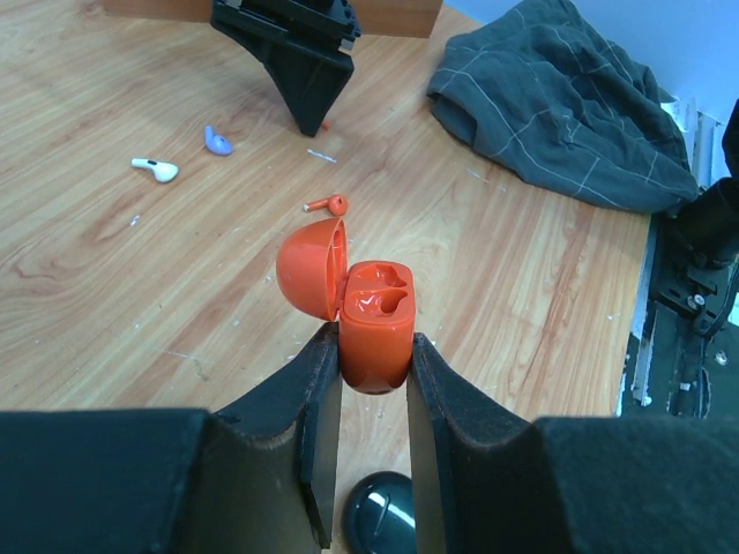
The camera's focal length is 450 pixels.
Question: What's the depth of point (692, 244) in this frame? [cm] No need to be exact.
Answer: 42cm

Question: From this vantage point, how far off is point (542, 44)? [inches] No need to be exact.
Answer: 18in

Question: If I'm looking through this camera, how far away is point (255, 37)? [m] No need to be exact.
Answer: 0.31m

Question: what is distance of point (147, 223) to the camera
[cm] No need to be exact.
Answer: 30cm

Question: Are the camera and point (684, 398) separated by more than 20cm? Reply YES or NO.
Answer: YES

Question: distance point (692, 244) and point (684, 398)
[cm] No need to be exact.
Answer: 16cm

